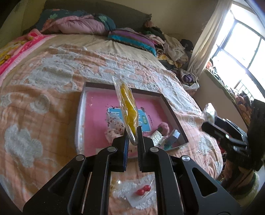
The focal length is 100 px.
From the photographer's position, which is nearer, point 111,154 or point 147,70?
point 111,154

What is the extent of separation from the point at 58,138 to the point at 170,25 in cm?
255.4

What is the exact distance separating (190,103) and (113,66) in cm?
50.0

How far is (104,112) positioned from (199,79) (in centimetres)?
190.8

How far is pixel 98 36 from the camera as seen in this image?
933 mm

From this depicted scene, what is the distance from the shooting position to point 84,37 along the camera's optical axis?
2.570ft

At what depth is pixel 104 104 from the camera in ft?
1.001

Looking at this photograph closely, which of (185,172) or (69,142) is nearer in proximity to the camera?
(185,172)

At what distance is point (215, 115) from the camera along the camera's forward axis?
0.507ft

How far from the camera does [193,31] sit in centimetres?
145.9

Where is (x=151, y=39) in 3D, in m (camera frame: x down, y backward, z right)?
(-1.032, -1.330, 0.305)

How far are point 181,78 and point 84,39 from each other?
1.424 meters

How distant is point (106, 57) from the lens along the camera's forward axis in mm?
540

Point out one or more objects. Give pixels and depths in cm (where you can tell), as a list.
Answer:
- open pink-lined shallow box [99,114]: 27.2 cm
- peach patterned bedspread [41,102]

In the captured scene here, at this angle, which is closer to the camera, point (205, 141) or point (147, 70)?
point (205, 141)

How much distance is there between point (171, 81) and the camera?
2.180 ft

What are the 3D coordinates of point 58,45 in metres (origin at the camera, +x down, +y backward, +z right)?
(-0.408, -0.470, -0.502)

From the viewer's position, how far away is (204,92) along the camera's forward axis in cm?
149.7
